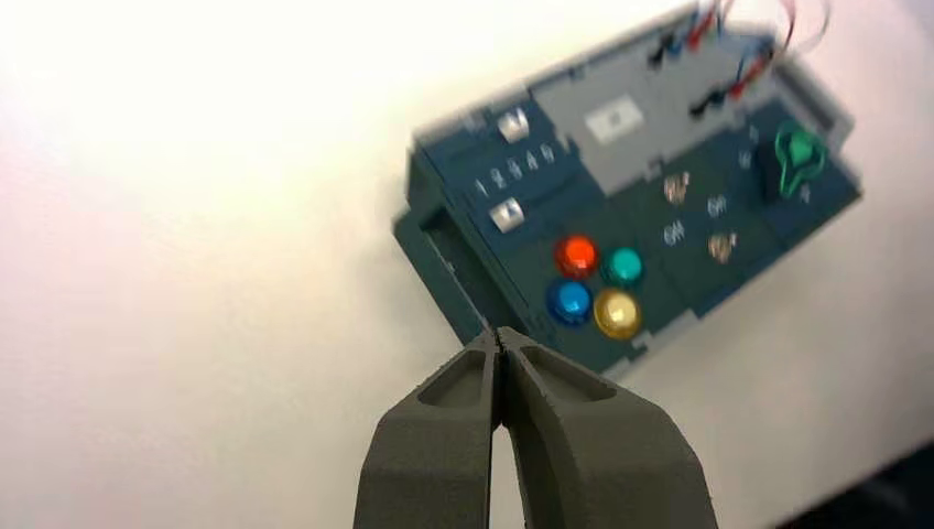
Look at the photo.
Prompt: Let's figure out how wide the blue button is. I need it in centimetres. Round it. Format: JSON
Response: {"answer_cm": 3}

Prompt: Looking at this photo, what's the depth of the blue button? I need it in centimetres. Round it. Format: JSON
Response: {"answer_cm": 32}

